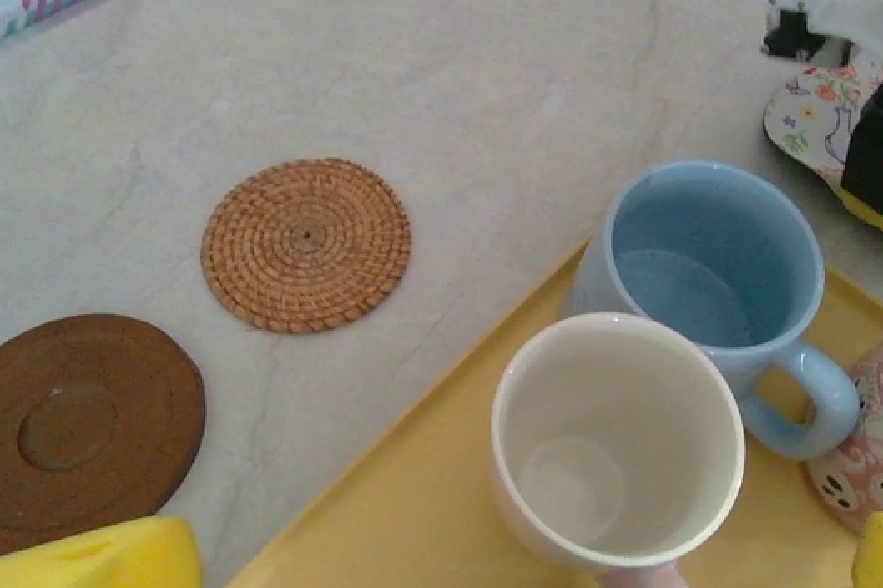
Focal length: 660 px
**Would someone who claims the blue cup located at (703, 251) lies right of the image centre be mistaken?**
no

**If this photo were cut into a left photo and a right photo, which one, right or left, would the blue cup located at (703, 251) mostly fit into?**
right

